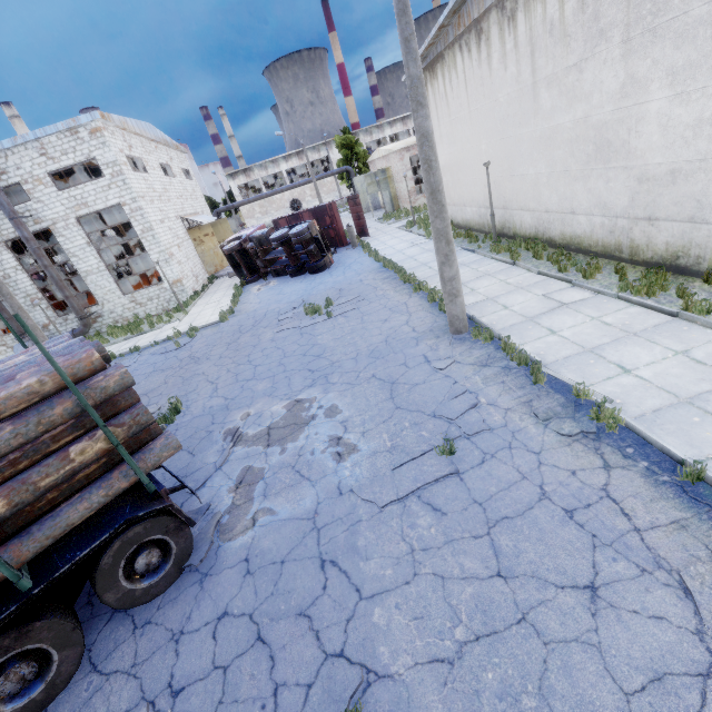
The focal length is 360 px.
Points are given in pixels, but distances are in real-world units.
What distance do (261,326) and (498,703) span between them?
45.2 feet

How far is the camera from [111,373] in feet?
14.1

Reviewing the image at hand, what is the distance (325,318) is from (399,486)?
29.1 feet

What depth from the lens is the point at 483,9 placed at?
12484 mm

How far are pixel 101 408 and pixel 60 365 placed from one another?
718mm

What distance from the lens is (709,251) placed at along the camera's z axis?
8078 mm

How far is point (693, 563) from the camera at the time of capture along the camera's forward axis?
3.73 m

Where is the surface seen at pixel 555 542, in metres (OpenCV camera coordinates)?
(2.41, 2.25, 4.30)

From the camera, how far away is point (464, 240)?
1777cm

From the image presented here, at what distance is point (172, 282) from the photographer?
24000 mm

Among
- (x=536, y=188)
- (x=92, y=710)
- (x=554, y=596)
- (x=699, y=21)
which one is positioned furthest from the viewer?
(x=536, y=188)

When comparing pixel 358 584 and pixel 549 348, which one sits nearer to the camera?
pixel 358 584

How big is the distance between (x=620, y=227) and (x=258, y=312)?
14.3 m

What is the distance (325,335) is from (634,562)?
973 cm

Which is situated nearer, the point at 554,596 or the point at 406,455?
the point at 554,596

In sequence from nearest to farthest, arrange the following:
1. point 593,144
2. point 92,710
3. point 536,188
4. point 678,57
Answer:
point 92,710 → point 678,57 → point 593,144 → point 536,188

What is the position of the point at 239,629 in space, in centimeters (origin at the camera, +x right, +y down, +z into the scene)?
(-147, 345, 449)

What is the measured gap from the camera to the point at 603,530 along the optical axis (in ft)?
14.0

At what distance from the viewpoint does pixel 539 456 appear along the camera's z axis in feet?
17.8

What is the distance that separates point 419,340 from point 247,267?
17807 mm

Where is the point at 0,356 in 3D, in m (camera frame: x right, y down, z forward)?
(-24.04, 0.04, 24.08)

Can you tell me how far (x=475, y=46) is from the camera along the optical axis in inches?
534

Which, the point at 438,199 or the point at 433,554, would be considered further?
the point at 438,199
